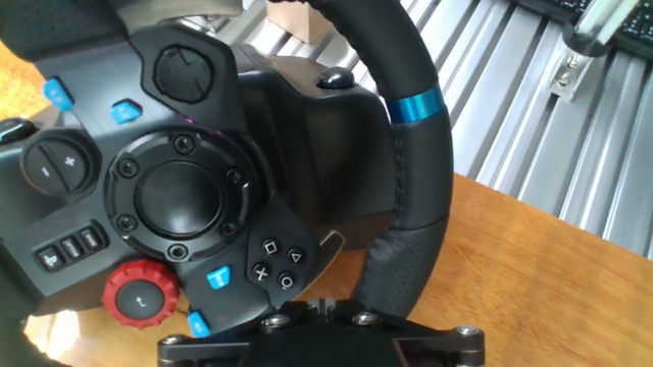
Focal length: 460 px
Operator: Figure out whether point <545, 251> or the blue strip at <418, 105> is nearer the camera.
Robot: The blue strip at <418, 105>.
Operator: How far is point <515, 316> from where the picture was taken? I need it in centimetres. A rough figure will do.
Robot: 37 centimetres.
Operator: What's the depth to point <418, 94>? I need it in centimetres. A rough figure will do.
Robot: 20 centimetres.
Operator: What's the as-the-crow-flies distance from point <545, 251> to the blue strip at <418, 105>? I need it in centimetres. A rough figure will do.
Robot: 26 centimetres.
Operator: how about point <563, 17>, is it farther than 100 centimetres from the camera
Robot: No.
